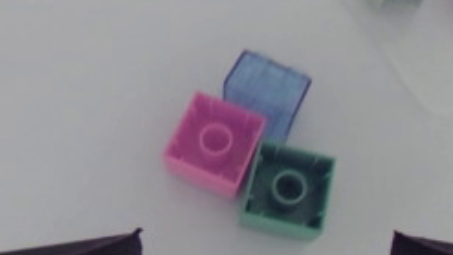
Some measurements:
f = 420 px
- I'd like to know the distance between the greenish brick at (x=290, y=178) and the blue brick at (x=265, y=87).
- 38 mm.
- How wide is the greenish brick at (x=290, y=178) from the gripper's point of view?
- 32 mm.
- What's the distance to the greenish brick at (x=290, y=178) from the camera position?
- 164 mm.
